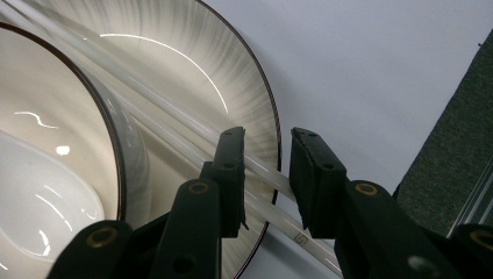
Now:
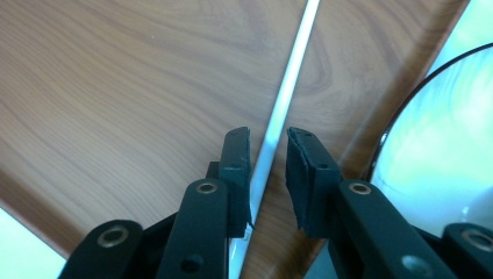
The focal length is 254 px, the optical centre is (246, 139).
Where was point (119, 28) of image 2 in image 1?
out of view
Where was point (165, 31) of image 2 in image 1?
out of view
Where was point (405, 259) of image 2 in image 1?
on the gripper
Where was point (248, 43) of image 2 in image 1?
out of view
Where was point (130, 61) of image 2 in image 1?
out of view
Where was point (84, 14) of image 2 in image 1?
out of view
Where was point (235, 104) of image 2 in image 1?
out of view
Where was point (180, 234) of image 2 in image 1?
on the gripper
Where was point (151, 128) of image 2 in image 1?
out of view
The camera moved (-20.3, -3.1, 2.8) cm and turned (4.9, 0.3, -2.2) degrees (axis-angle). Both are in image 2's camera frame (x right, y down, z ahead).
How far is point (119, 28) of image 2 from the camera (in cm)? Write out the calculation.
Match in image 1: out of view, so can't triangulate
Depth by eye: about 12.9 cm
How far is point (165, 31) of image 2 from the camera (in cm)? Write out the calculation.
Match in image 1: out of view, so can't triangulate
Depth by eye: about 12.9 cm
